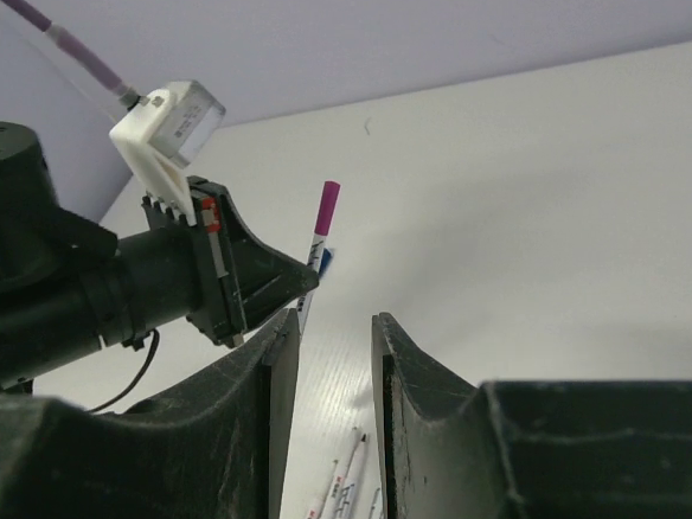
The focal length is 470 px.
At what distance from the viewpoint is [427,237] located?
466 mm

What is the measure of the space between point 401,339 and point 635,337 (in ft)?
0.954

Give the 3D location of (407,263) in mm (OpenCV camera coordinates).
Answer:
(60, 4, 458)

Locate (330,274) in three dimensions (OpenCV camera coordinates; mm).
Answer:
(-17, 16, 496)

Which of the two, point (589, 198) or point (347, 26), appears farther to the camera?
point (347, 26)

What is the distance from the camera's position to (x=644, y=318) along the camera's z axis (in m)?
0.332

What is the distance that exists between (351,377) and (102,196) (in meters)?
0.687

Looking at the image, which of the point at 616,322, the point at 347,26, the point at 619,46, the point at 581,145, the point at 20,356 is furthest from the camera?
the point at 347,26

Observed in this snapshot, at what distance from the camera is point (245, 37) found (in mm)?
631

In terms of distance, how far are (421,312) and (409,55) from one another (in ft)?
1.129

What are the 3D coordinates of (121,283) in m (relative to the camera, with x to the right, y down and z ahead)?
(-0.118, 0.013, 0.246)

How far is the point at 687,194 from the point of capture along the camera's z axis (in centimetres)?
37.2

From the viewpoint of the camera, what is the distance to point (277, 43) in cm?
62.5

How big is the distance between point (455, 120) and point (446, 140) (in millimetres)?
34

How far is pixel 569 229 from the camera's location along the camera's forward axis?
40.2 cm

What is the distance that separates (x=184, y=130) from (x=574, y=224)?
0.329m

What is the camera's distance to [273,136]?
712mm

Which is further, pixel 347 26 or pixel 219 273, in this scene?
pixel 347 26

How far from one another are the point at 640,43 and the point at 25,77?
88.1 centimetres

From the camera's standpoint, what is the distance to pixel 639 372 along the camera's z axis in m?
0.314

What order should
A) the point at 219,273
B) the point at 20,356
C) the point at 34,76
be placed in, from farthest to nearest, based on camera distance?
the point at 34,76
the point at 219,273
the point at 20,356

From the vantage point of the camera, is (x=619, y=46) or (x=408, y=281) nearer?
(x=408, y=281)

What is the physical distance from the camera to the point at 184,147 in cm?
23.7
